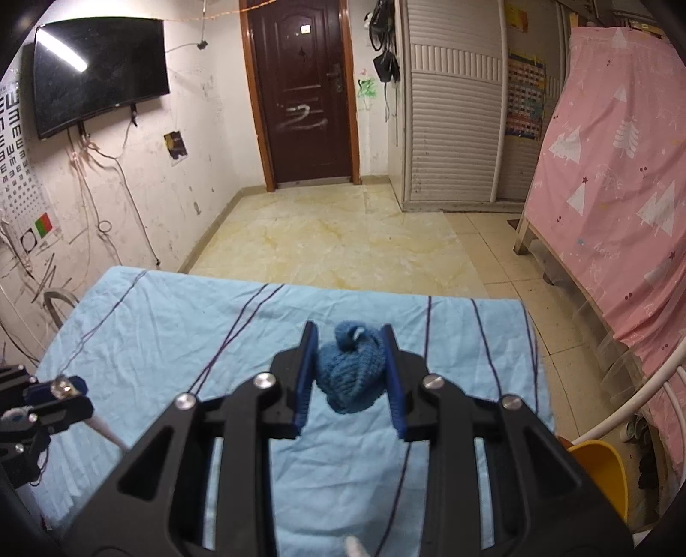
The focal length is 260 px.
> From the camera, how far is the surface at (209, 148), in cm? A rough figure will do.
177 cm
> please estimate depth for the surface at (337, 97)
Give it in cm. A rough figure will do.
192 cm
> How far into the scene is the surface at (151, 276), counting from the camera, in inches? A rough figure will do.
11 in
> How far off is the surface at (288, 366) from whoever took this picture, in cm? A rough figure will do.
9 cm
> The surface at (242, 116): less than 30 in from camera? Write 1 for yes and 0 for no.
0
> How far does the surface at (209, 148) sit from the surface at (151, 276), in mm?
1979 mm
